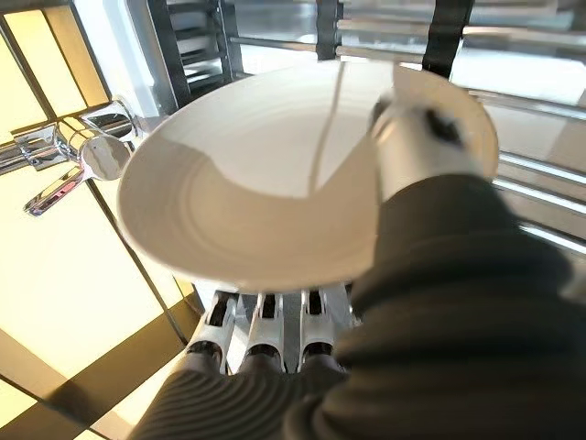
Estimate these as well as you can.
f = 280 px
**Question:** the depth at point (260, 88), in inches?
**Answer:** Close to 7.3 inches.

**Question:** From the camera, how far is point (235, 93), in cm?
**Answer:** Depth: 18.3 centimeters.

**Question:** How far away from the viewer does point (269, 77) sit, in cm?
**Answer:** 18.6 centimeters from the camera.

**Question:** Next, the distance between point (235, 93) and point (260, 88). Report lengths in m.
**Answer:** approx 0.017 meters

